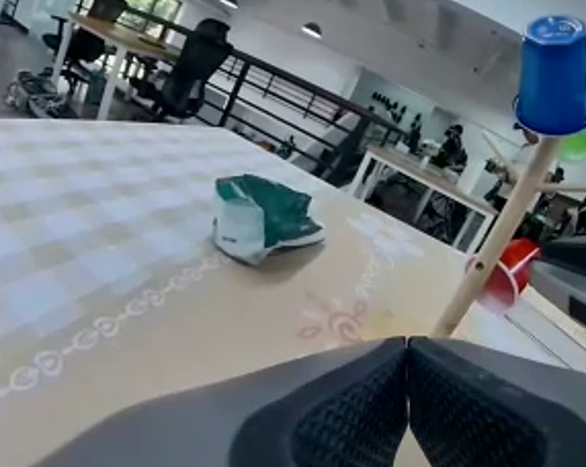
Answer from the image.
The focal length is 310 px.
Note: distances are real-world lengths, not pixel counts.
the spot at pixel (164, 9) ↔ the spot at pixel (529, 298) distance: 647 centimetres
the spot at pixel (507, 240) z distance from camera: 25 centimetres
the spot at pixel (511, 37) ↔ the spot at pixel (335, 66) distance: 302 centimetres
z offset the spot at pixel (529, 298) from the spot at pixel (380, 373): 35 centimetres
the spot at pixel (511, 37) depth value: 191 centimetres
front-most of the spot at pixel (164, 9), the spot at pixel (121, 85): the spot at pixel (121, 85)
